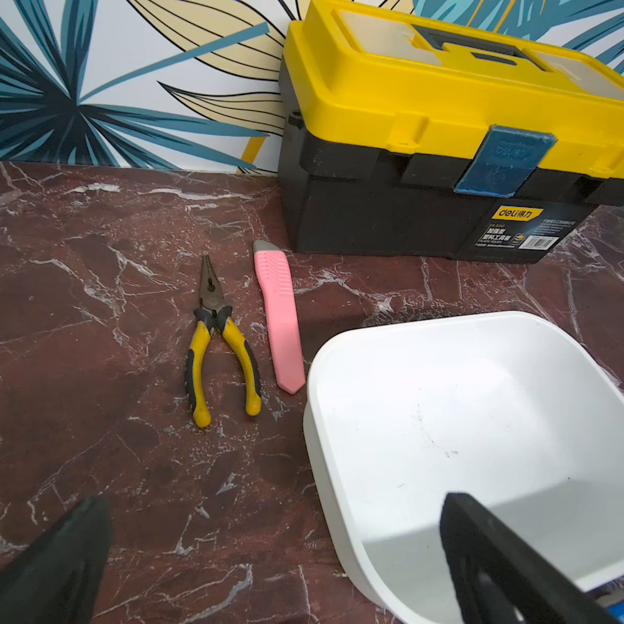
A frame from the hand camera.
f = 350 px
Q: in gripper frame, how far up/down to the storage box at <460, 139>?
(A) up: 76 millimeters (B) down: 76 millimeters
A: A
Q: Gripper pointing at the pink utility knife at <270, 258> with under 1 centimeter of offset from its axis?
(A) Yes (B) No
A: B
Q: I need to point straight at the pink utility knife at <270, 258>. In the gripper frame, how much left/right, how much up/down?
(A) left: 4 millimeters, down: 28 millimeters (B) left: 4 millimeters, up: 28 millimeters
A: A
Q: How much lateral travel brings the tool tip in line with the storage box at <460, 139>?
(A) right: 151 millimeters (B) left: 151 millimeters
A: A
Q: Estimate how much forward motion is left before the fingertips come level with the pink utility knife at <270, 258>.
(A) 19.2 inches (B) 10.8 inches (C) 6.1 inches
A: B
